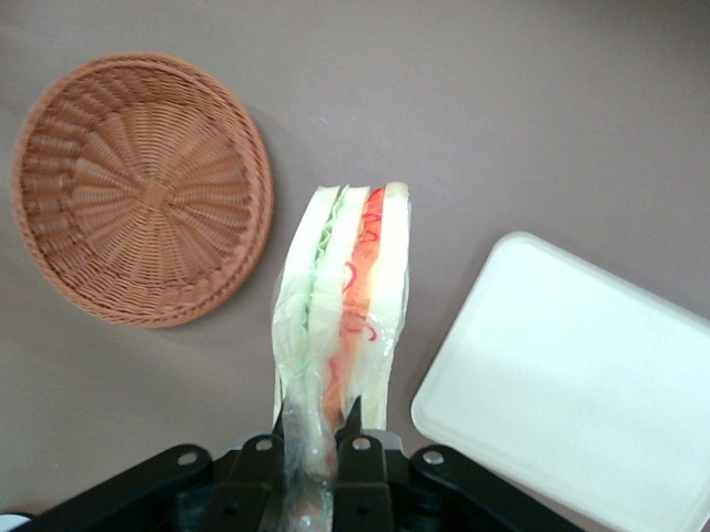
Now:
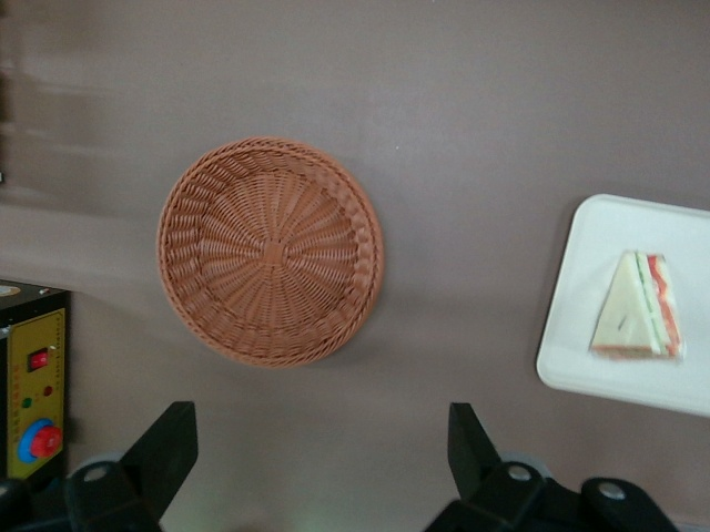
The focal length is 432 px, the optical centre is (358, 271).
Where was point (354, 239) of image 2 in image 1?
[248, 207]
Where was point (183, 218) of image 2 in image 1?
[60, 125]
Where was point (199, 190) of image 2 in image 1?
[88, 98]
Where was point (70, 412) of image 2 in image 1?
out of view
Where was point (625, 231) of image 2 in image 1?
[542, 282]
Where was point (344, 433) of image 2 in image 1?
[182, 423]
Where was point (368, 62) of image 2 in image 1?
[318, 19]
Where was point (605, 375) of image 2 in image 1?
[482, 435]
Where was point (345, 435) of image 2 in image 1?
[183, 425]
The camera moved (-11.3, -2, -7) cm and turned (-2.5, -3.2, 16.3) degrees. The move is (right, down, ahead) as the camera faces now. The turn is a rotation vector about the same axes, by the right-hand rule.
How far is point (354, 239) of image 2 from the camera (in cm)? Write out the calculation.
In image 1: (248, 207)
Lens distortion: small
Corrected for the turn = (248, 207) rotated by (2.5, 3.2, -16.3) degrees = (256, 219)
Shift in x = 256 - 354 = -98 px
Pixels from centre = 256 - 358 = -102 px
Depth = (focal length * move right - pixels from centre * move ahead) / shift = (432 * (-11.3) - (-102) * (-7)) / (-98) = (-4881.6 - 714) / (-98) = -5595.6 / (-98) = 57.1 cm
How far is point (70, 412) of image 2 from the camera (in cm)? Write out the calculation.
In image 1: out of view, so can't triangulate
Estimated depth ~ 66.3 cm
